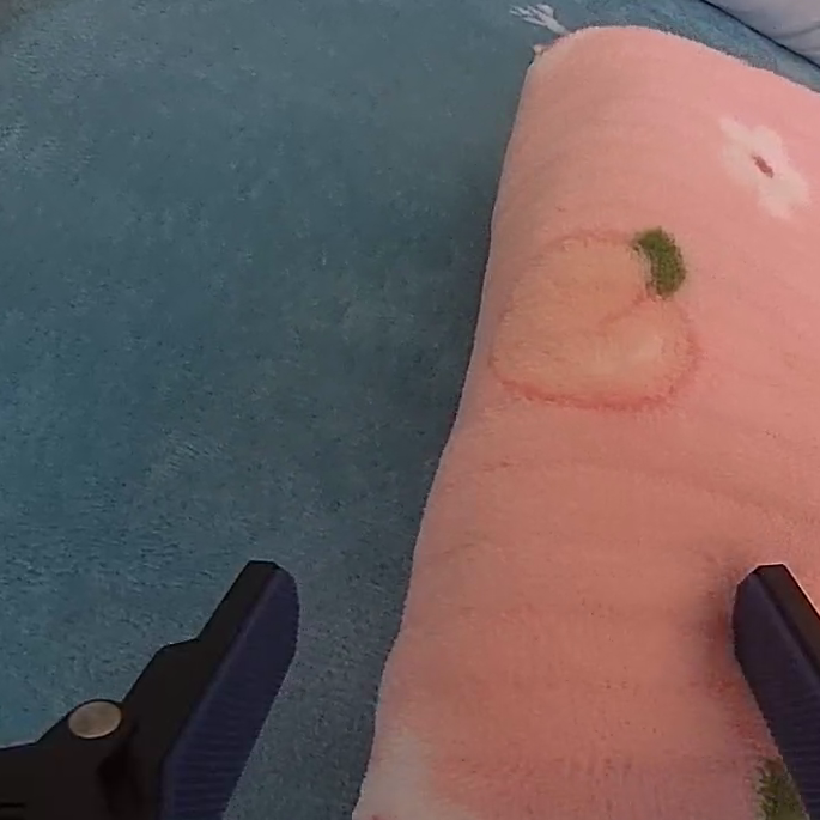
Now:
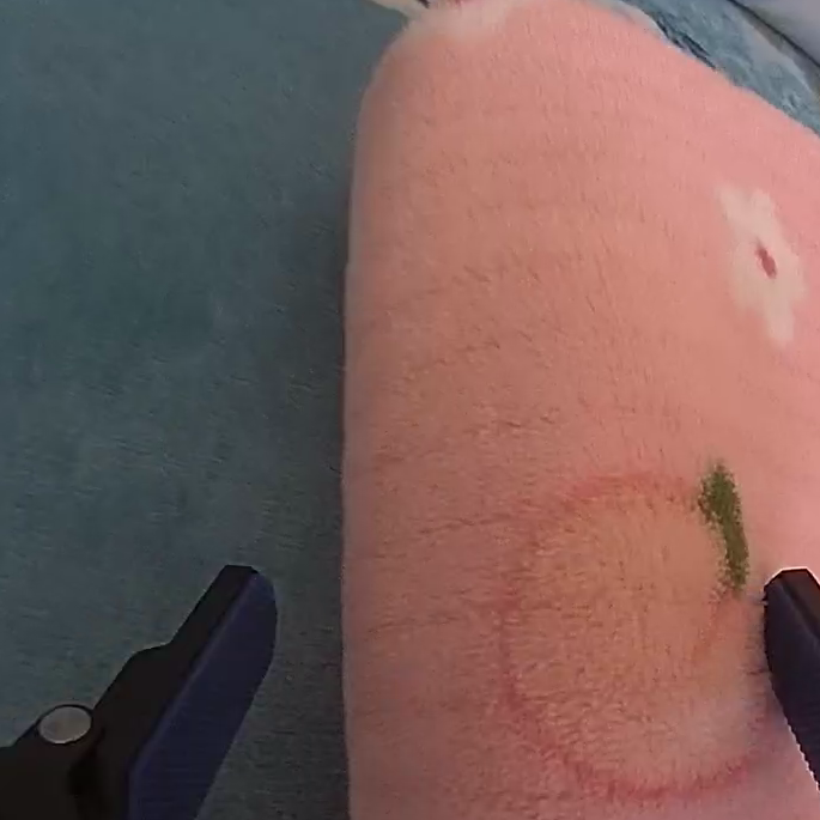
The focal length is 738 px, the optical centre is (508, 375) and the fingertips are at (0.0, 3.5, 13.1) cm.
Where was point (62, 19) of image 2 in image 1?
[343, 63]
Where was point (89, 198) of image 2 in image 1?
[367, 172]
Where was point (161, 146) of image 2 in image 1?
[418, 151]
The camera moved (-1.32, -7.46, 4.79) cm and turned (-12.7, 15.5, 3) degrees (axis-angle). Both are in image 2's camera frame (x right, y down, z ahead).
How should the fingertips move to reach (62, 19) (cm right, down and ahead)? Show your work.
In image 1: (343, 63)
Lens distortion: too large to triangulate
Depth by eye ≈ 16.8 cm
Right of the camera ≈ -13.0 cm
Down from the camera ≈ -10.4 cm
Offset = (right, down, depth) − fingertips = (-13.0, -10.4, 16.8) − (0.0, 3.5, 13.1) = (-13.0, -13.9, 3.7) cm
Between the fingers? no
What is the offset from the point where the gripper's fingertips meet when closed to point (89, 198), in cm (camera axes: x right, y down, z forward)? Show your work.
In image 1: (367, 172)
Lens distortion: large, but it mostly cancels out here
Without the rotation = (367, 172) rotated by (12.7, -15.5, -3) degrees = (98, -37)
Parallax in y = -37 − 198 = -235 px
Pixels from centre = -37 − 375 = -412 px
Depth = (focal length × move down − pixels from centre × move ahead) / parallax = (738 × (-7.46) − (-412) × 4.79) / (-235) = (-5505.48 − (-1973.48)) / (-235) = -3532 / (-235) = 15.0 cm
Right of the camera ≈ -9.9 cm
Down from the camera ≈ -4.2 cm
Offset = (right, down, depth) − fingertips = (-9.9, -4.2, 15.0) − (0.0, 3.5, 13.1) = (-9.9, -7.7, 1.9) cm
Between the fingers? no
